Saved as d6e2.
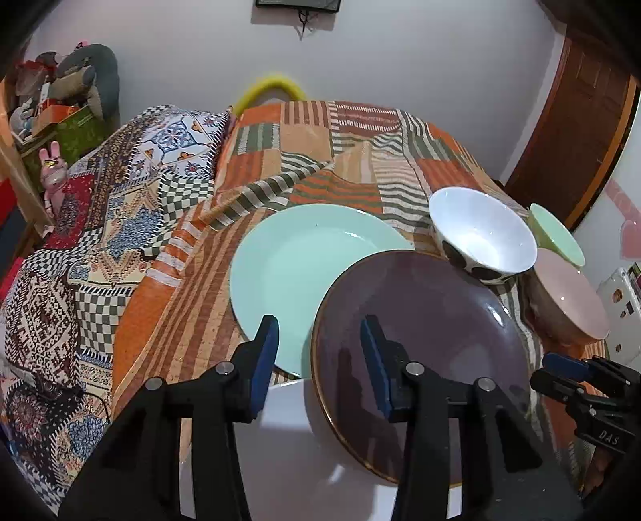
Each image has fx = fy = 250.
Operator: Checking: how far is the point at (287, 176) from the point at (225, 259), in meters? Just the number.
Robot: 0.183
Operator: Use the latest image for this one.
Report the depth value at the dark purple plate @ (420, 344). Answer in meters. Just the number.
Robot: 0.167
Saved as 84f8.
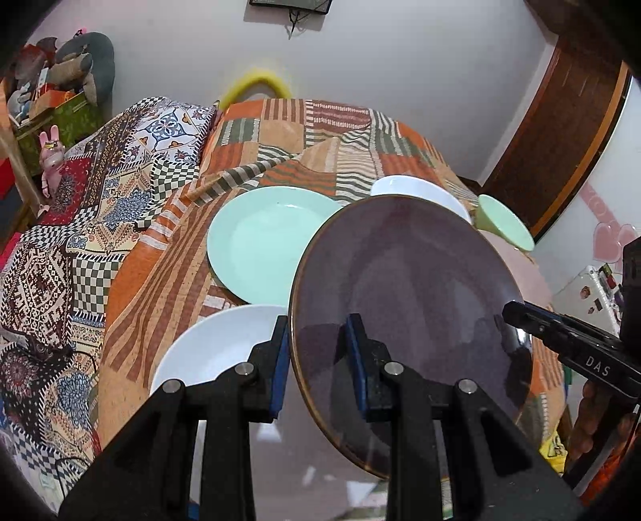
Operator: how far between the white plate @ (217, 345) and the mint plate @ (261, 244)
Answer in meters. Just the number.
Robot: 0.127
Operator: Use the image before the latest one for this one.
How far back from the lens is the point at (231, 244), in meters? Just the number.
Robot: 0.242
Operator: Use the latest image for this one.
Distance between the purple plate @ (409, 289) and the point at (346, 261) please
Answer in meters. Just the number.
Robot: 0.050
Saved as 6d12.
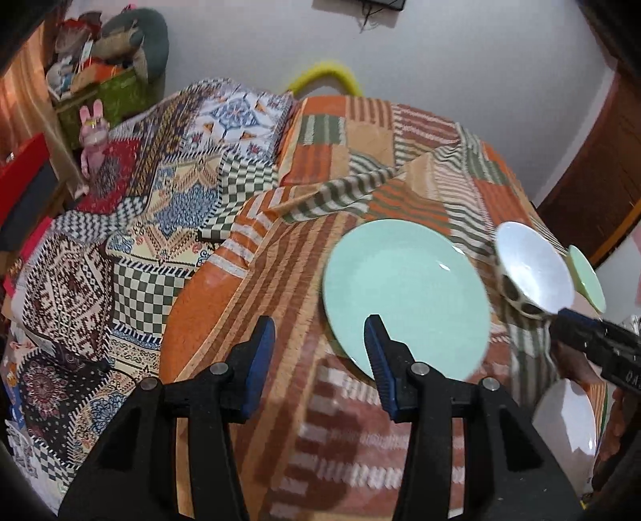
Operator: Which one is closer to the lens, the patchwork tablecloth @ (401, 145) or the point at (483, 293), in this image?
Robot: point at (483, 293)
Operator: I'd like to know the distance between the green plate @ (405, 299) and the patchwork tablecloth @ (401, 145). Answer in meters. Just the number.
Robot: 0.433
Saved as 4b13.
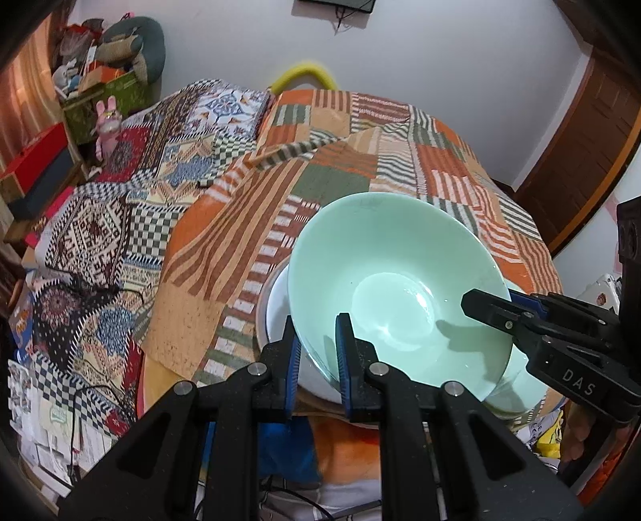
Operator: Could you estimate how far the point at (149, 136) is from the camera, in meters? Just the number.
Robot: 0.516
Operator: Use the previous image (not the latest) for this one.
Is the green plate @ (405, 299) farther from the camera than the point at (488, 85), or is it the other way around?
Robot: point at (488, 85)
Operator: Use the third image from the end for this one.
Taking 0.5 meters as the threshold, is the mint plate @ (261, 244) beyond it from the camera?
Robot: Nope
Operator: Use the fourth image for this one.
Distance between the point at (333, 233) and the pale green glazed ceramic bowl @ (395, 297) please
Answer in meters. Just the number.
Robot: 0.063
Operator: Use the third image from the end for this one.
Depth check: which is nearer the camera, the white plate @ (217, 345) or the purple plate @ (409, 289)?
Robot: purple plate
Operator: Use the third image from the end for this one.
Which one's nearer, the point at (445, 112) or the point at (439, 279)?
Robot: point at (439, 279)
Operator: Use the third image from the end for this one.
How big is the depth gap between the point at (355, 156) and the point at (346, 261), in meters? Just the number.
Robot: 0.370
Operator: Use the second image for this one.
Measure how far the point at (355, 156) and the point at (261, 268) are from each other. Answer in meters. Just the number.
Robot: 0.380
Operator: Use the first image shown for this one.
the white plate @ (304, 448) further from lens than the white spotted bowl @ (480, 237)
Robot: Nope
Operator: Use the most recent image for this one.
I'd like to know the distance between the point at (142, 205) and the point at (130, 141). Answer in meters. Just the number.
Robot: 0.327
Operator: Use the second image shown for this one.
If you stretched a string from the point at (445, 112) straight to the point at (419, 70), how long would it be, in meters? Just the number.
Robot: 0.424
